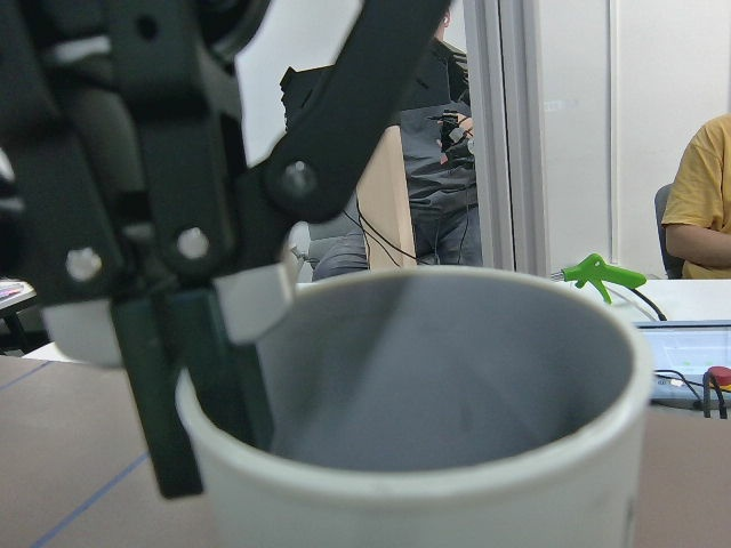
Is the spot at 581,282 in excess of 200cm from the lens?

no

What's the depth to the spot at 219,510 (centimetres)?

9.1cm, roughly.

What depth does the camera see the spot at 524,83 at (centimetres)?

The camera is 45.9cm from the spot at 524,83.

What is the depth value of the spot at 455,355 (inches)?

Approximately 5.5in.

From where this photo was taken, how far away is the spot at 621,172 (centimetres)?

219.5cm.

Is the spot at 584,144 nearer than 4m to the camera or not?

yes

